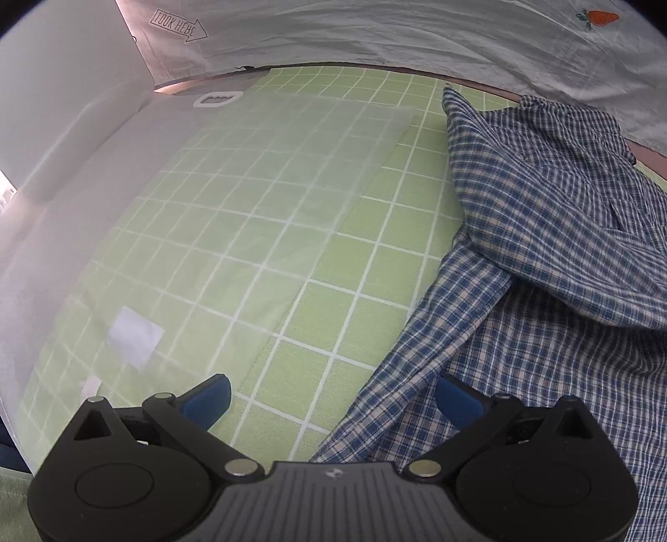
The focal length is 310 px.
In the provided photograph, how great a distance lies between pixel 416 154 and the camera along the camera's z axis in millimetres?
279

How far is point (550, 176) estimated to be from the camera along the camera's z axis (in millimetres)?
244

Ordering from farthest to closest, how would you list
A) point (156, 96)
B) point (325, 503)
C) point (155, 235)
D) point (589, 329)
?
point (156, 96) > point (155, 235) > point (589, 329) > point (325, 503)

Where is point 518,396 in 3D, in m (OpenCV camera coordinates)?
(0.115, 0.058, 0.161)

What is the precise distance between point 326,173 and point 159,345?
20.7 centimetres

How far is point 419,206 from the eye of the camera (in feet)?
0.802

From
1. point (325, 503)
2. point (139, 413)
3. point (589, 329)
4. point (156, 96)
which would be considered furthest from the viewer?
point (156, 96)

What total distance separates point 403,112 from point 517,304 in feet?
0.887

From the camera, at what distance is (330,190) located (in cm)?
26.2

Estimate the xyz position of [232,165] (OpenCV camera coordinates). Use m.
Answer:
(-0.106, -0.145, 0.298)

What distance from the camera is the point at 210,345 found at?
203 millimetres

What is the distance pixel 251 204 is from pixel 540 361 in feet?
0.861

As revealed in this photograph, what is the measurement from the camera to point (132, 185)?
12.38 inches

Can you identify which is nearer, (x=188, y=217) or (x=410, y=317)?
(x=410, y=317)

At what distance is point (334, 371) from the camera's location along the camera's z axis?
18.8cm

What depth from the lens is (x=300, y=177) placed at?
0.275 m

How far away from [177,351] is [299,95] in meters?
0.371

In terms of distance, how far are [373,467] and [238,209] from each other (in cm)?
25.3

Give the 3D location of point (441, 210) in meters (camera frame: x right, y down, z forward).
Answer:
(0.091, -0.076, 0.240)

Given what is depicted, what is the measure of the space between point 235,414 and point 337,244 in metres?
0.141

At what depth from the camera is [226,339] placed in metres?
0.204

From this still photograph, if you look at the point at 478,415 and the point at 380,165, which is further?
the point at 380,165

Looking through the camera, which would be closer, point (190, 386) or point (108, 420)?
point (108, 420)
